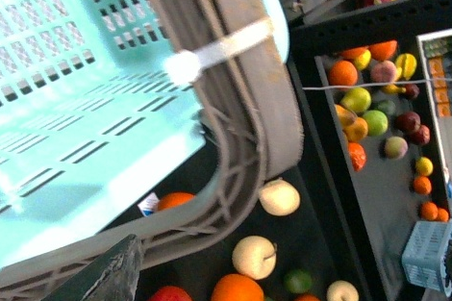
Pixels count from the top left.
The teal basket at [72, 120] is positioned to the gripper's left.
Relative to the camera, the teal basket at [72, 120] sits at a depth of twenty-nine centimetres.
